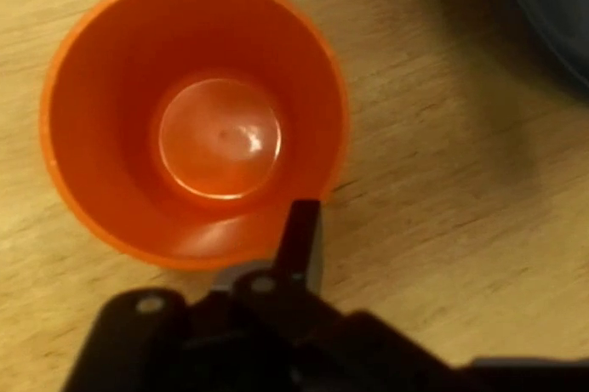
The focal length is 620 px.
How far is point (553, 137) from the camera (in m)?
0.268
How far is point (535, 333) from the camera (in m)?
0.264
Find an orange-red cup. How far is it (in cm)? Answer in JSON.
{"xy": [193, 100], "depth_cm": 23.7}
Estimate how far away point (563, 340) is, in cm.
26.6
